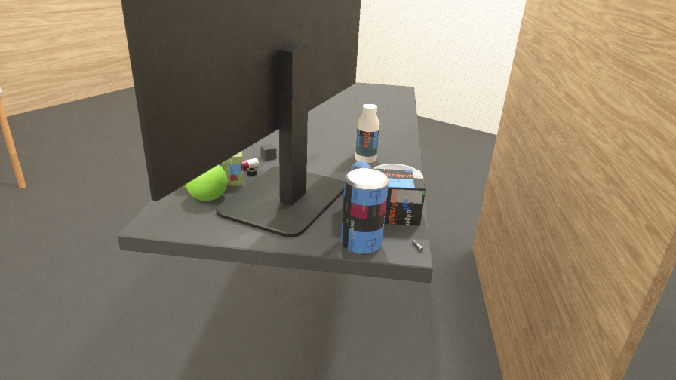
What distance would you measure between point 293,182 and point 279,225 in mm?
87

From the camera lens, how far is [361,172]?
2.408 feet

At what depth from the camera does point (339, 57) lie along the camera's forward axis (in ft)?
3.153

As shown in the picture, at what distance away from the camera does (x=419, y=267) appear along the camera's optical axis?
2.404 ft

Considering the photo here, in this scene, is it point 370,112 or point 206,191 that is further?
point 370,112

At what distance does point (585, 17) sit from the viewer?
101.2 centimetres

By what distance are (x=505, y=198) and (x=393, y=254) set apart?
86.3cm

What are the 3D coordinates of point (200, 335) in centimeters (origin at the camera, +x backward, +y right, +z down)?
(-143.3, -41.0, 43.5)

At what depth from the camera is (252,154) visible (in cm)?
107.2

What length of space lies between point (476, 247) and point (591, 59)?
1.001 m

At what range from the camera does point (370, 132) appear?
1025 mm

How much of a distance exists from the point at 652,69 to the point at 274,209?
0.641 m

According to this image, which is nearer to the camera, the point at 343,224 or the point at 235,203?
the point at 343,224

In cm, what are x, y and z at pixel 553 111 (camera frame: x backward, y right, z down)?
(-114.7, 51.4, -18.6)

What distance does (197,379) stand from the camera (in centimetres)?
129.4

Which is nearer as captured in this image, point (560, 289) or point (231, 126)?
point (231, 126)

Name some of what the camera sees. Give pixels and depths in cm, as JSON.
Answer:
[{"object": "block", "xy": [268, 152], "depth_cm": 103.7}, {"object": "bottle", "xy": [367, 134], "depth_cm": 102.7}, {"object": "can", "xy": [364, 210], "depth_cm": 71.1}, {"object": "monitor", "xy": [240, 95], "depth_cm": 68.0}]

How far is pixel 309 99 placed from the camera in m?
0.884
